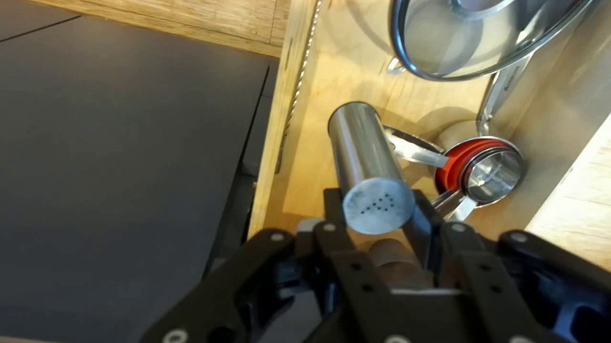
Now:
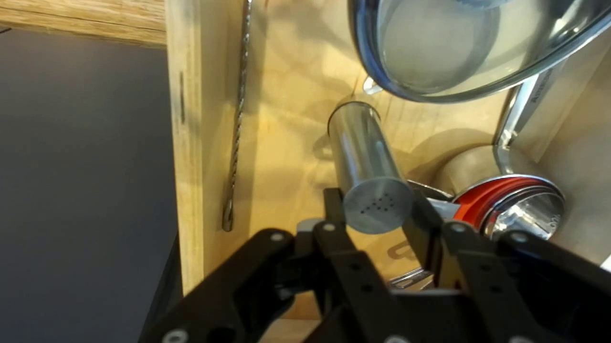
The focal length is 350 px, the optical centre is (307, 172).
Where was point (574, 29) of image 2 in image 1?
[532, 39]
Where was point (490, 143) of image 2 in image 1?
[475, 119]
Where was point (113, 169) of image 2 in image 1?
[180, 127]
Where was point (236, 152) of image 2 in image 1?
[292, 110]
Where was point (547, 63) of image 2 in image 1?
[515, 59]
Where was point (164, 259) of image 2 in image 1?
[226, 189]
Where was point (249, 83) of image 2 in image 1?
[309, 59]
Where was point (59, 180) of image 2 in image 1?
[142, 130]
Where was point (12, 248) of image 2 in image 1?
[119, 169]
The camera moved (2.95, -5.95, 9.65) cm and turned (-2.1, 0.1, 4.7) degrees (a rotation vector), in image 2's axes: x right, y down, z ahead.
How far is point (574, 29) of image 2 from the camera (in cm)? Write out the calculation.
In image 1: (532, 39)
Lens distortion: small
With the camera's turn undone = (532, 39) rotated by (2.1, -0.1, -4.7) degrees = (522, 6)
Parallax in x = 522 − 574 = -52 px
Pixels from centre = 522 − 307 = 215 px
Depth = (focal length × move right − pixels from centre × move ahead) / parallax = (350 × 2.95 − 215 × 9.65) / (-52) = (1032.5 − 2074.75) / (-52) = -1042.25 / (-52) = 20.0 cm
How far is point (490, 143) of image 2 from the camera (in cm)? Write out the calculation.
In image 1: (475, 119)
Lens distortion: small
With the camera's turn undone = (475, 119) rotated by (2.1, -0.1, -4.7) degrees = (470, 92)
Parallax in y = 92 − 143 = -51 px
Pixels from centre = 92 − 172 = -80 px
Depth = (focal length × move down − pixels from centre × move ahead) / parallax = (350 × (-5.95) − (-80) × 9.65) / (-51) = (-2082.5 − (-772)) / (-51) = -1310.5 / (-51) = 25.7 cm
